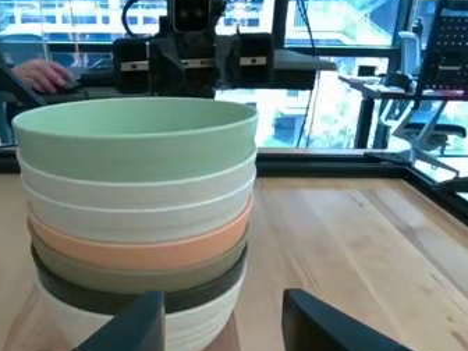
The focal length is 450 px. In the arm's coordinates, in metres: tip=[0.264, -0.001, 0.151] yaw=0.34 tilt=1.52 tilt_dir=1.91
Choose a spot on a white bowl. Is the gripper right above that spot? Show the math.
White bowl: at (105, 195)
Going straight down, the gripper lands: below the picture
Error right in the picture ≈ -0.052 m
Error up in the picture ≈ 0.123 m
Picture right, in the arm's axes = (cos(yaw), sin(yaw)) = (cos(0.34), sin(0.34)) = (0.943, 0.333)
Picture up, in the arm's axes = (-sin(yaw), cos(yaw)) = (-0.333, 0.943)
Move = error right × picture right + error up × picture up = -0.052 × (0.943, 0.333) + 0.123 × (-0.333, 0.943) = (-0.090, 0.099) m
Goal = tip + move = (0.264, -0.001) + (-0.090, 0.099) = (0.174, 0.098) m
Distance to move = √((-0.090)² + 0.099²) = 0.134 m
Lined up (within 0.02 m)? 0.134 ≥ 0.02, so no
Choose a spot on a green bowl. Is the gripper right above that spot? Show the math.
Green bowl: at (127, 139)
Going straight down, the gripper lands: below the picture
Error right in the picture ≈ -0.040 m
Error up in the picture ≈ 0.121 m
Picture right, in the arm's axes = (cos(yaw), sin(yaw)) = (cos(0.34), sin(0.34)) = (0.943, 0.333)
Picture up, in the arm's axes = (-sin(yaw), cos(yaw)) = (-0.333, 0.943)
Move = error right × picture right + error up × picture up = -0.040 × (0.943, 0.333) + 0.121 × (-0.333, 0.943) = (-0.078, 0.101) m
Goal = tip + move = (0.264, -0.001) + (-0.078, 0.101) = (0.186, 0.100) m
Distance to move = √((-0.078)² + 0.101²) = 0.128 m
Lined up (within 0.02 m)? 0.128 ≥ 0.02, so no
